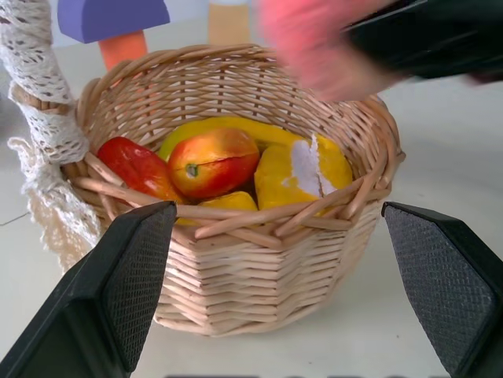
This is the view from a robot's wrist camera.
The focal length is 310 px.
Ignore everything else; how wide is the mango @ <214, 163>? -> 4.4 cm
Give an estimate of the overall length of the mango @ <214, 163>. -> 6.6 cm
Which one is farther, camera-wise: the wicker basket @ <259, 268> or the mango @ <214, 163>? -> the mango
